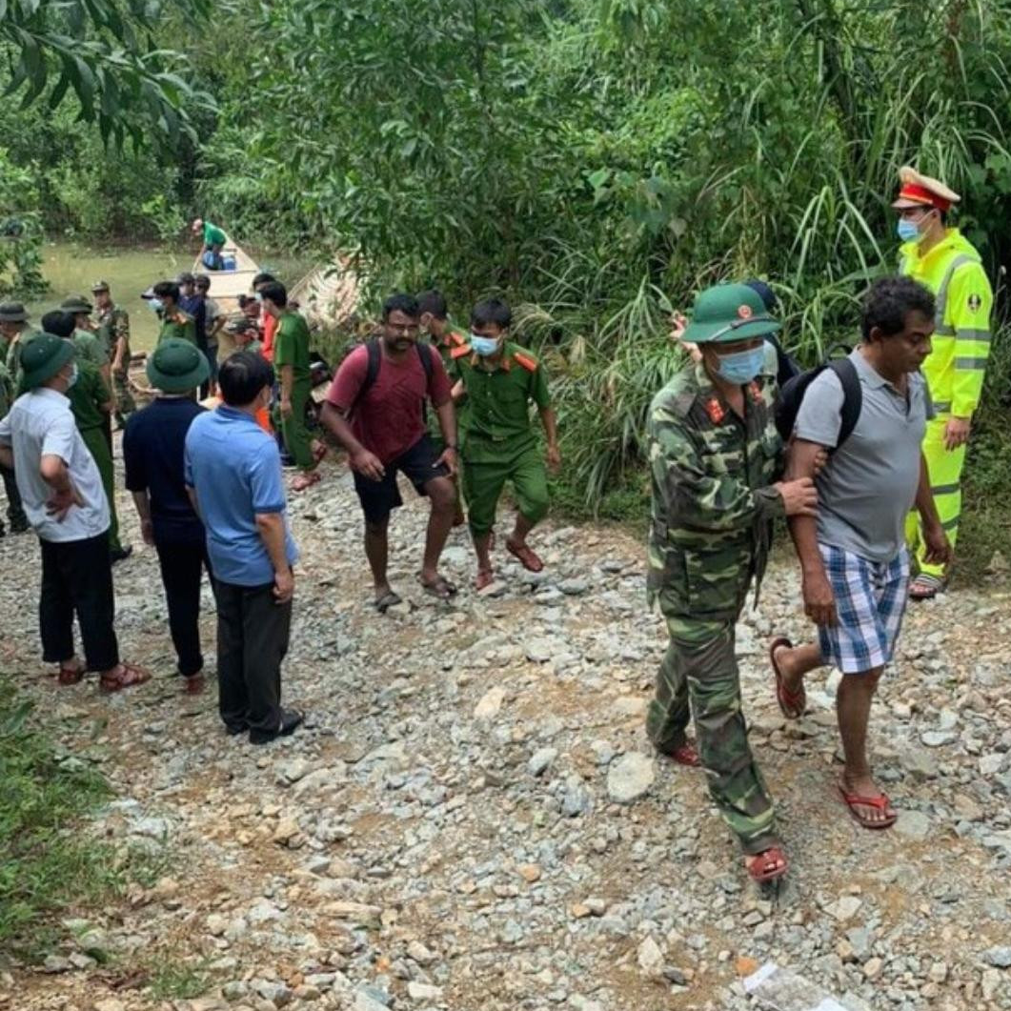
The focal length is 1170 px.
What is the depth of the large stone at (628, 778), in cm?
404.7
